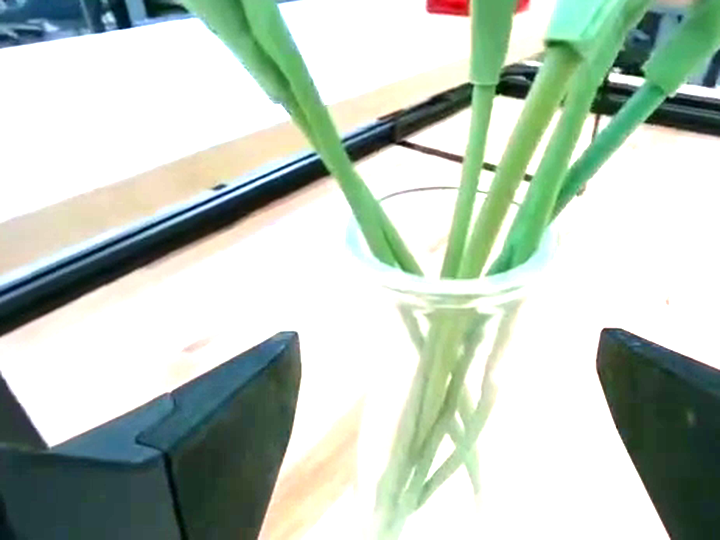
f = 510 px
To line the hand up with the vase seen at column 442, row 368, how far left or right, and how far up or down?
Left 0.002 m; down 0.006 m.
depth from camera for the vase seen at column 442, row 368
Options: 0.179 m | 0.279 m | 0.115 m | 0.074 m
0.115 m
